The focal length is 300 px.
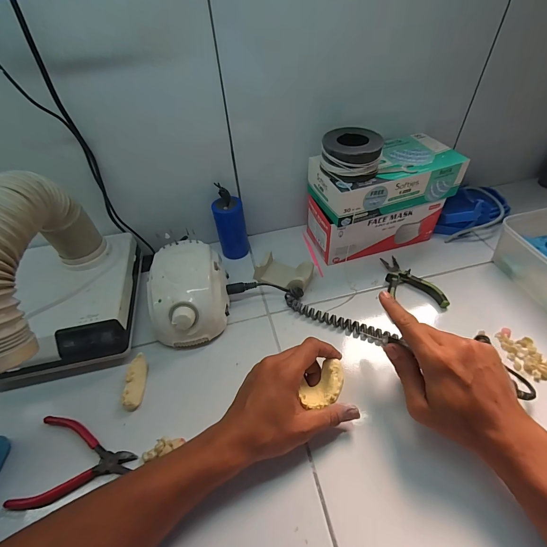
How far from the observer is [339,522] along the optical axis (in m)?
0.286

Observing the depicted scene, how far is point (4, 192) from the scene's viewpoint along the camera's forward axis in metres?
0.274

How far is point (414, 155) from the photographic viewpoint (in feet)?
1.523

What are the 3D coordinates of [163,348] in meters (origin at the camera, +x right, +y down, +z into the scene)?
(-0.154, 0.105, 0.421)

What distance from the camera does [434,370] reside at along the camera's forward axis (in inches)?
11.36

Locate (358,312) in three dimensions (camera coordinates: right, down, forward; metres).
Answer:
(0.125, 0.057, 0.440)

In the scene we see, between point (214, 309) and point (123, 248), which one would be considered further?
point (123, 248)

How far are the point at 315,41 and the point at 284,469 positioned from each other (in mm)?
599

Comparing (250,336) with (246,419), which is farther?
(250,336)

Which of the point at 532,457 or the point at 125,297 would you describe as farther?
the point at 125,297

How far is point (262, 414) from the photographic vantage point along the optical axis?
296mm

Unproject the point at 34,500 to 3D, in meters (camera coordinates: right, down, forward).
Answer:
(-0.236, 0.224, 0.298)

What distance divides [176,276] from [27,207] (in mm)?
174

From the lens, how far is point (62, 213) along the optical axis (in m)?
0.351

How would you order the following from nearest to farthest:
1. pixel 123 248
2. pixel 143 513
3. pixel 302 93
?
pixel 143 513 < pixel 123 248 < pixel 302 93

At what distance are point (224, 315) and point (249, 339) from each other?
4.9 cm

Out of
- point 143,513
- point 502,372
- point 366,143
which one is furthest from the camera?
point 366,143

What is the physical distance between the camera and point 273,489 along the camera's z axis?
0.307m

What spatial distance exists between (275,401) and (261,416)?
0.020 meters

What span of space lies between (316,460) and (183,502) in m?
0.137

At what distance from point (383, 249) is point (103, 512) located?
0.488 m

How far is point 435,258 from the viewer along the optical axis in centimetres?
51.0

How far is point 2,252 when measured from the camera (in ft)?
0.831
